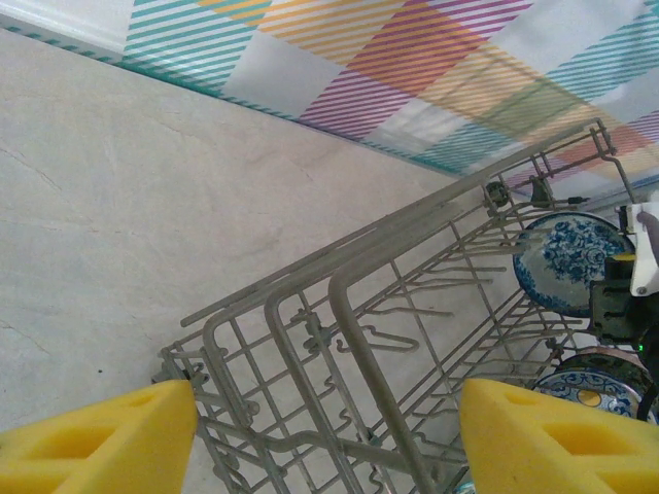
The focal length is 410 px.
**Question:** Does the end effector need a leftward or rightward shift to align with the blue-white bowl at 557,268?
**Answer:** right

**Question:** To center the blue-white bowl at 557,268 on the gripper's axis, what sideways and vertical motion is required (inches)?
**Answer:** 9.5 inches right; 5.0 inches down

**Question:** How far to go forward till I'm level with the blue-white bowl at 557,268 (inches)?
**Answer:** about 11.6 inches

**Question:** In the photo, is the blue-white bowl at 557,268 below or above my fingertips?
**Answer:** above

